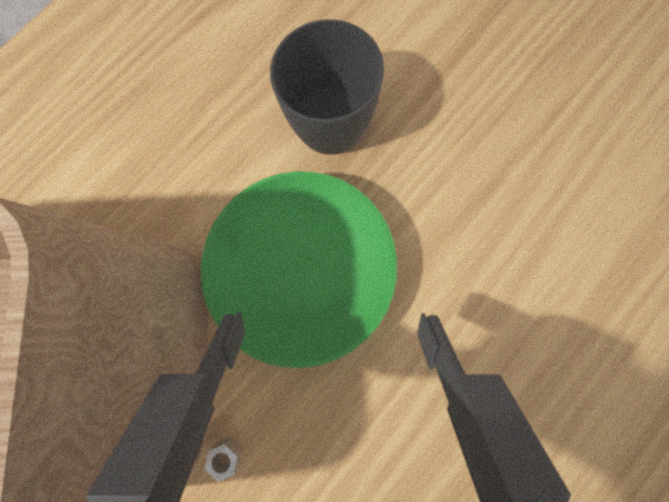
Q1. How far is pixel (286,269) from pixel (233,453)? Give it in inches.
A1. 4.8 inches

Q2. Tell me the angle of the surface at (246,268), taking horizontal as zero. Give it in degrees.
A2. 19°

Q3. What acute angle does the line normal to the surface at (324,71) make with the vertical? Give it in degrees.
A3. 80°

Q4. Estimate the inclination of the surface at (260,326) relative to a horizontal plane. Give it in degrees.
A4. 36°

